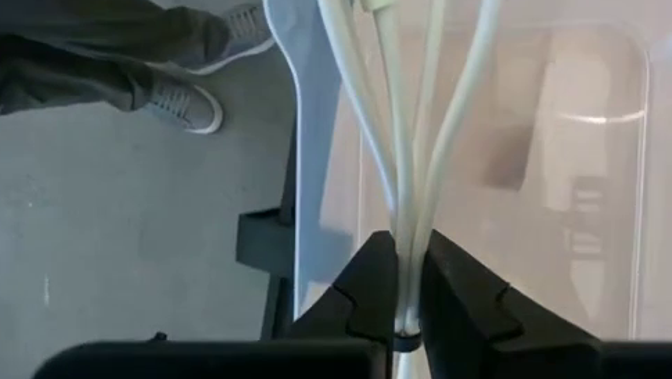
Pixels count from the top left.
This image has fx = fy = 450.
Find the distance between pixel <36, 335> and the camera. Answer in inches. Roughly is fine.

59 inches.

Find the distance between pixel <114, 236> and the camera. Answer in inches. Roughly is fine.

52 inches.

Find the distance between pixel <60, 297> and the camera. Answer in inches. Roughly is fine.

57 inches.

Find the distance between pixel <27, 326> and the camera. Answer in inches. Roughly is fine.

59 inches.

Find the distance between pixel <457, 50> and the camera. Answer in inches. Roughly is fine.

8 inches.

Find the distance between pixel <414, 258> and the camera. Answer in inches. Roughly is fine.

4 inches.

